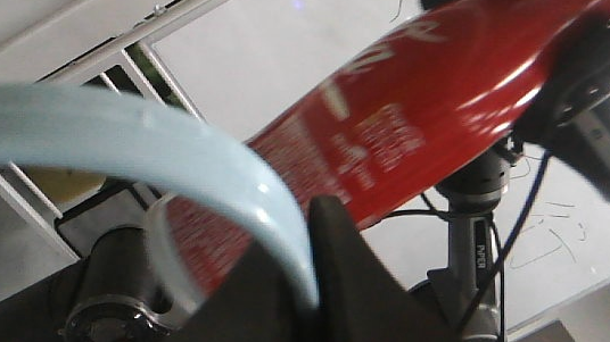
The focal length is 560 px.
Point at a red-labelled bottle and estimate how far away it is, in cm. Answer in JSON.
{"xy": [438, 90], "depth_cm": 23.3}
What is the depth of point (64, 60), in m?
1.329
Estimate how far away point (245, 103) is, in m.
1.114
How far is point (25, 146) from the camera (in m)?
0.074
